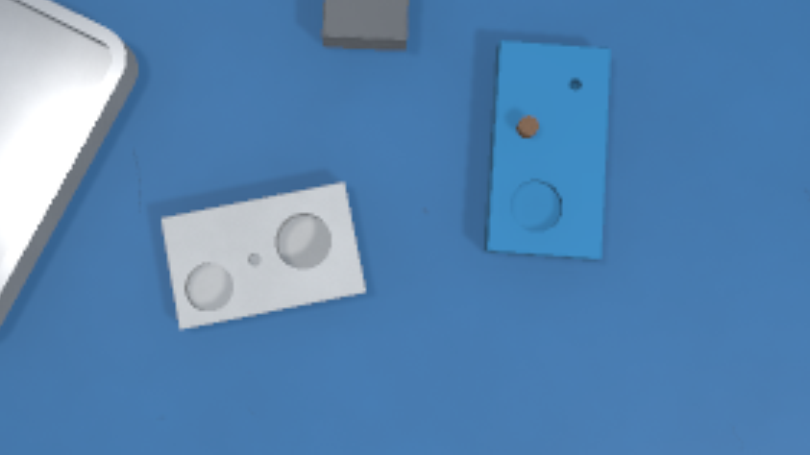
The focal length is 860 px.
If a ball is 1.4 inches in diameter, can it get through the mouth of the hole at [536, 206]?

No.

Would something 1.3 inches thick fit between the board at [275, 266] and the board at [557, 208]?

Yes.

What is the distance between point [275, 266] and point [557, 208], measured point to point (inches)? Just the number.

5.4

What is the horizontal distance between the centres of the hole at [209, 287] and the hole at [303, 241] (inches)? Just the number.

1.9

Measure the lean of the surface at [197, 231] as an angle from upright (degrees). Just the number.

90

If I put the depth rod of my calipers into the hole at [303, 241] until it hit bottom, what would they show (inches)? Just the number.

0.5

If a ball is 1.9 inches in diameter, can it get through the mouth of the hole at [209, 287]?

No.

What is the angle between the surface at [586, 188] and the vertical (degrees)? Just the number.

90

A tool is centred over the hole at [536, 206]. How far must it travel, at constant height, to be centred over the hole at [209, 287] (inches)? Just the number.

6.2

